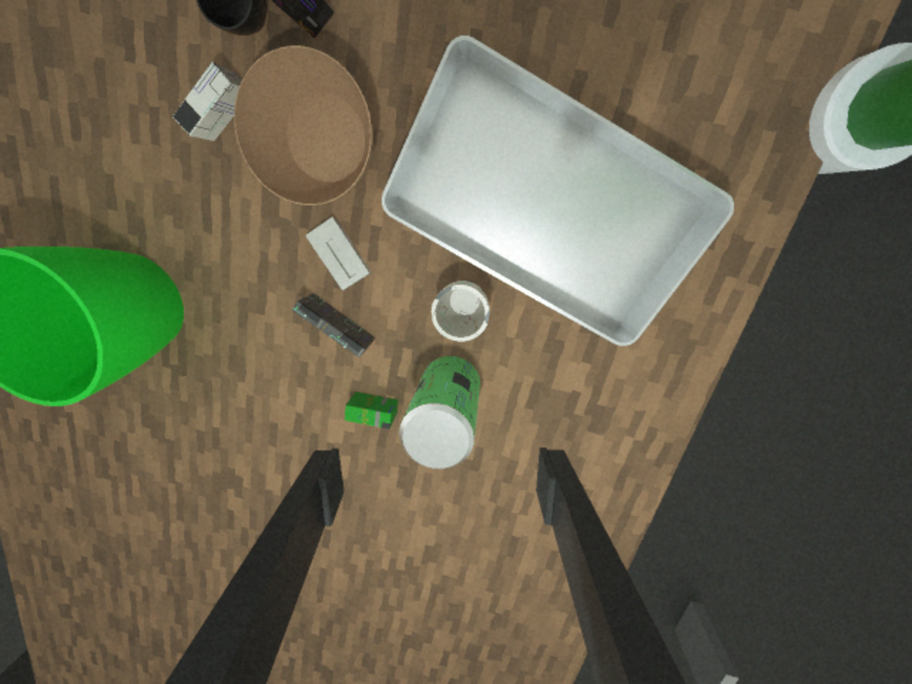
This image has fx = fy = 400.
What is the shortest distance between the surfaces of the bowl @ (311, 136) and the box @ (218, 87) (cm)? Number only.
2.7

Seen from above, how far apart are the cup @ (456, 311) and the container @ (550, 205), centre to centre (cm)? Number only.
12.3

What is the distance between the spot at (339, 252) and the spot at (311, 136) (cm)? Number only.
11.1

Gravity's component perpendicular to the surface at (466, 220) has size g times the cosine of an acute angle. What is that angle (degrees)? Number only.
0

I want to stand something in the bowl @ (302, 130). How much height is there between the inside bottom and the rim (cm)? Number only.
4.9

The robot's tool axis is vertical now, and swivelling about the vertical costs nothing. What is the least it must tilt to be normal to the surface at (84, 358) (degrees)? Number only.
80

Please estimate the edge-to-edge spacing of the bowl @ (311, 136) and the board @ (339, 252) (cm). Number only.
2.7

